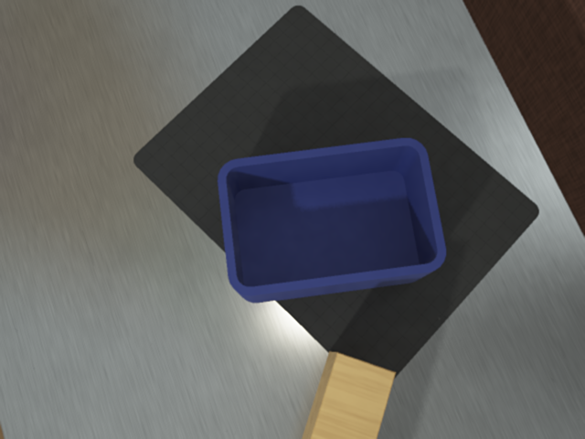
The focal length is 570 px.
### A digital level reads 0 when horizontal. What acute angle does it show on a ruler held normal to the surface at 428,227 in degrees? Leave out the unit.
0

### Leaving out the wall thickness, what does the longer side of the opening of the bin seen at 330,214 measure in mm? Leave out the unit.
186

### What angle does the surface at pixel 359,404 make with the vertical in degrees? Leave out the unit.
90

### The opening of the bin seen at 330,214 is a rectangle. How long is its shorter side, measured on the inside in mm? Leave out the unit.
115

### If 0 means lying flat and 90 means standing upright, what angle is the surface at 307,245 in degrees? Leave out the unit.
0

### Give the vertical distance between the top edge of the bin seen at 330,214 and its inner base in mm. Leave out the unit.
79

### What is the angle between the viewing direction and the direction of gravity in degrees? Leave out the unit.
13

